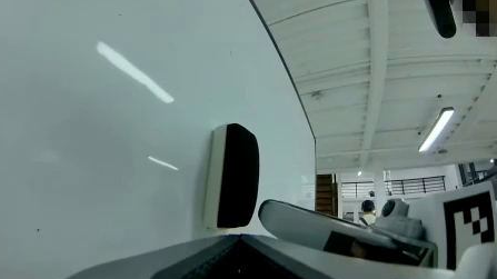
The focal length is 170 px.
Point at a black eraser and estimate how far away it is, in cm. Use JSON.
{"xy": [232, 172], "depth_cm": 16.8}
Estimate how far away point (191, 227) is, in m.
0.15
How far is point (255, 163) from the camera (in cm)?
19.4
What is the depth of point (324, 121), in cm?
257.3
